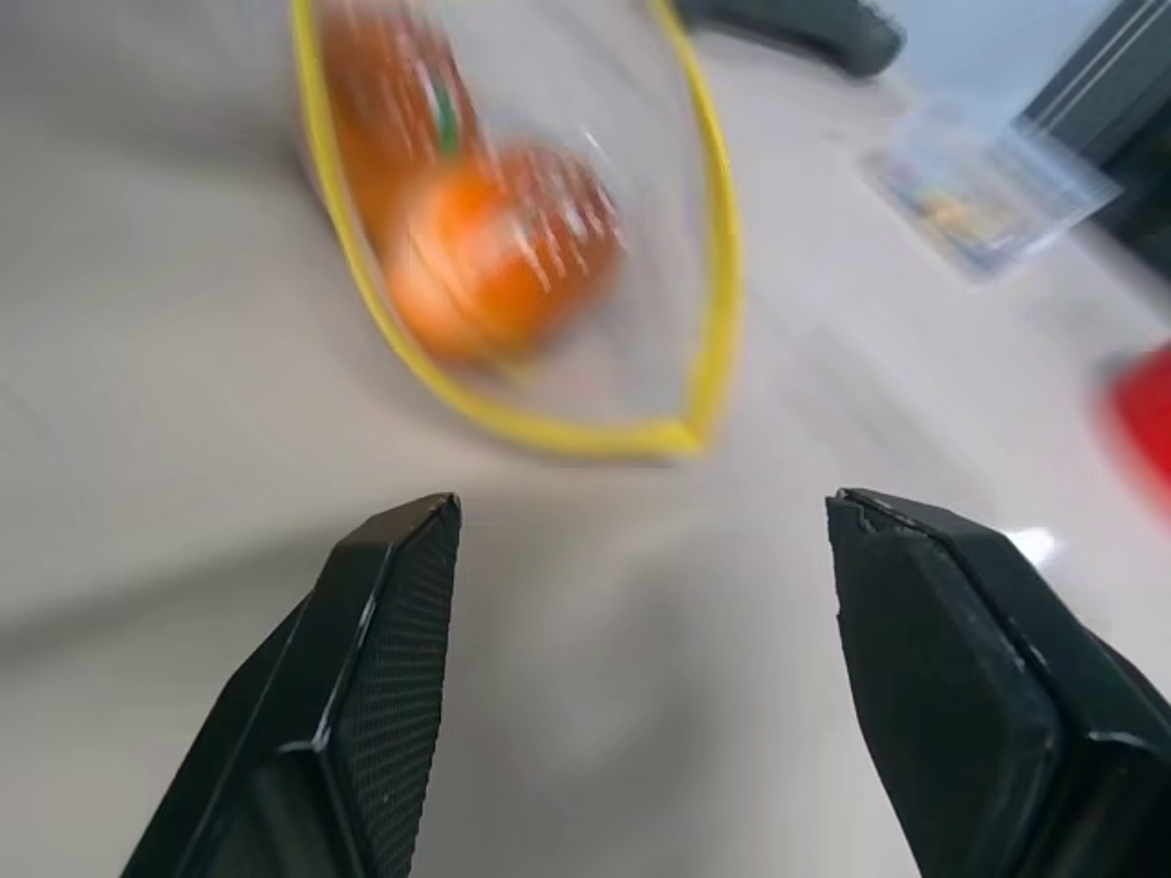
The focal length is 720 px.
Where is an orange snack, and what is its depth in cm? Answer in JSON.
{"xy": [509, 242], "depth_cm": 16.9}
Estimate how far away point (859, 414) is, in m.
0.251
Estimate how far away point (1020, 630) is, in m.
0.062
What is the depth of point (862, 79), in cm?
50.8
